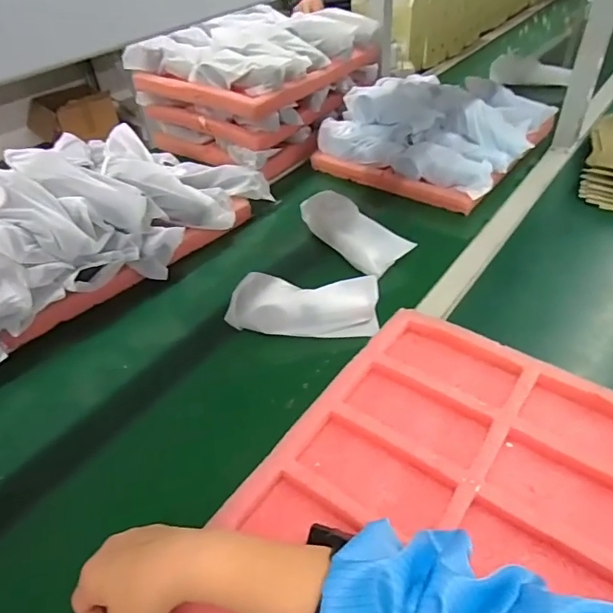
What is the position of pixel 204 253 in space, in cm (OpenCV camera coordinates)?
(-16.8, -8.8, 80.1)

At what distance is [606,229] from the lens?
0.90 meters

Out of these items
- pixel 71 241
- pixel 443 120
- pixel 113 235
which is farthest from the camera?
pixel 443 120

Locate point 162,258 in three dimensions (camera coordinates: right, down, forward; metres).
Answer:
(-0.216, -0.071, 0.730)

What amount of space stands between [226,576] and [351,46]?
0.99 m

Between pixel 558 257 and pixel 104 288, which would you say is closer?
pixel 104 288

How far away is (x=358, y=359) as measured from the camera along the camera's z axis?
0.55 meters

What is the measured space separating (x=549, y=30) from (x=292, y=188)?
2.02 m

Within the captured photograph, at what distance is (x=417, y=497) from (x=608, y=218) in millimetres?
716

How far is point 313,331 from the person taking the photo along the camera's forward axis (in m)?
0.63

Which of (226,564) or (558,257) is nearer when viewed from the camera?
(226,564)

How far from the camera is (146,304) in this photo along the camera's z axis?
2.459 feet

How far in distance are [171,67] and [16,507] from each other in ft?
2.79

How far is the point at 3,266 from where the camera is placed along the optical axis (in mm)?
623

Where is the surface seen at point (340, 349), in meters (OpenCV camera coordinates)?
(0.043, 0.055, 0.616)

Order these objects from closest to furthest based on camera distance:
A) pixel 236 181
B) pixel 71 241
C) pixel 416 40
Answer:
1. pixel 71 241
2. pixel 236 181
3. pixel 416 40

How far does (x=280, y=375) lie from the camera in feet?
1.93

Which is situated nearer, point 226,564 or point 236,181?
point 226,564

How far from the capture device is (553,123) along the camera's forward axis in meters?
1.04

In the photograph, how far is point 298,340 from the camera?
2.062ft

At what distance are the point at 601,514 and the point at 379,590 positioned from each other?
242mm

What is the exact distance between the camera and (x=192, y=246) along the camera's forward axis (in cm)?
77.5

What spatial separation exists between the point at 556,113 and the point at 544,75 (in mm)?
312
